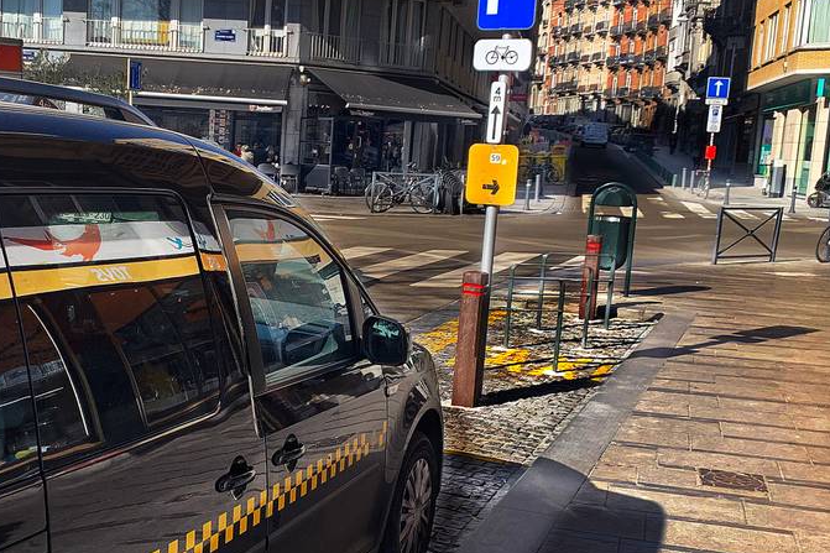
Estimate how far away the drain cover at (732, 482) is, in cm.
659.4
